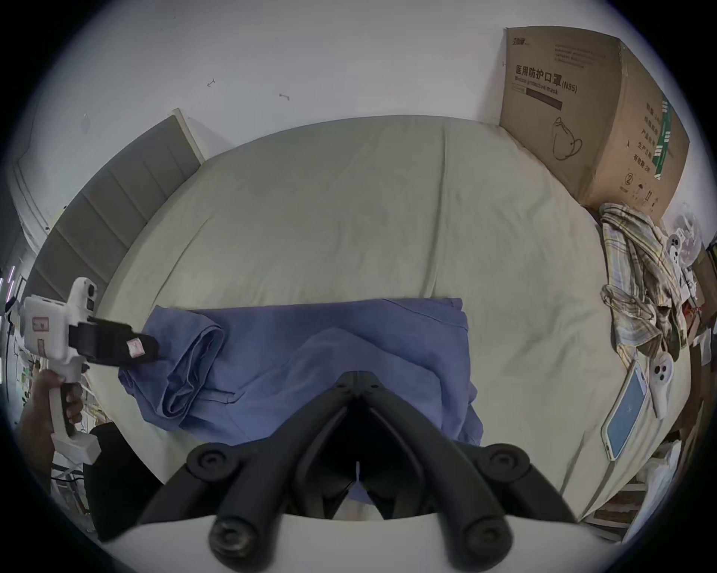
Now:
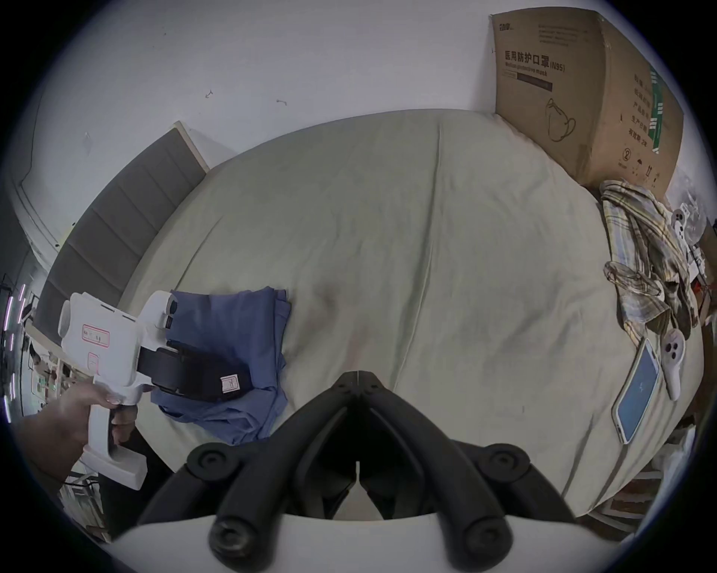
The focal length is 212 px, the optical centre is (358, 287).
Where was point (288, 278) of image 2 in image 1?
[289, 282]
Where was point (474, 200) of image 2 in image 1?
[480, 215]
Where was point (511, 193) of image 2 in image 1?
[515, 210]
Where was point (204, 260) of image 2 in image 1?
[194, 256]
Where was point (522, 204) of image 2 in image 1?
[526, 222]
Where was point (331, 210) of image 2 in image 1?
[333, 214]
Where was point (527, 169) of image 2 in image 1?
[530, 187]
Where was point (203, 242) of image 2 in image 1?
[194, 237]
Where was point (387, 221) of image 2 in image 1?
[391, 231]
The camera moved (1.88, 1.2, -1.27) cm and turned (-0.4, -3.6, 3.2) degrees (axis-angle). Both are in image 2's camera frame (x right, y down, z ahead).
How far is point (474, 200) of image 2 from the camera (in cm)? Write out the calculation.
In image 1: (480, 215)
Lens distortion: too large to triangulate
Depth by eye ≈ 29.1 cm
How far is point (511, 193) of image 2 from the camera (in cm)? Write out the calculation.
In image 1: (515, 210)
Lens distortion: too large to triangulate
Depth by eye ≈ 28.5 cm
